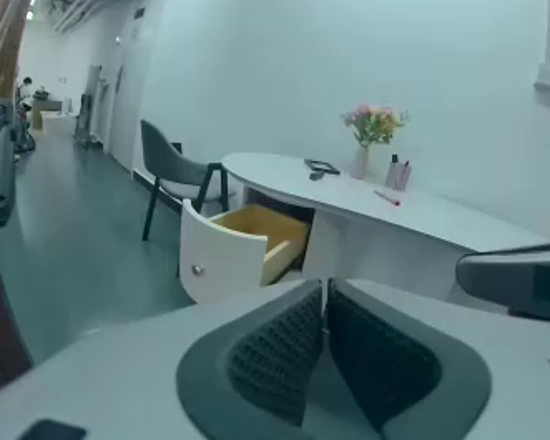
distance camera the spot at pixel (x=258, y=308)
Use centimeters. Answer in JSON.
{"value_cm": 9.8}
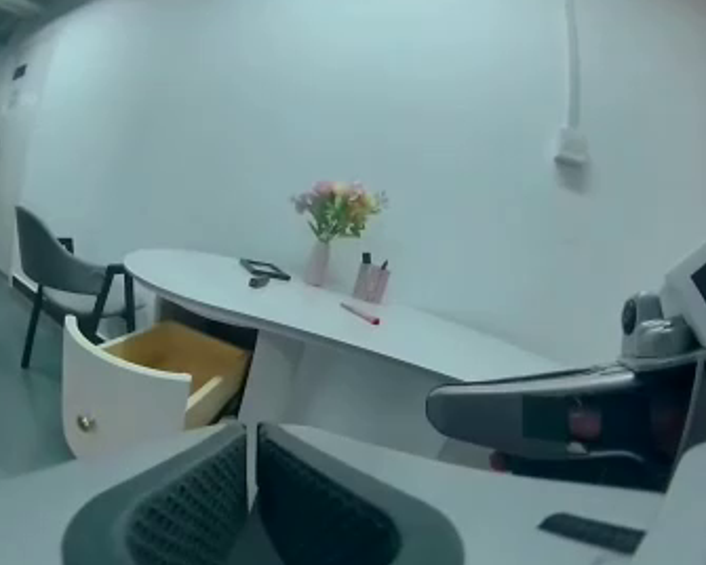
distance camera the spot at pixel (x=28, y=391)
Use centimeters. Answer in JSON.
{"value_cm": 88.3}
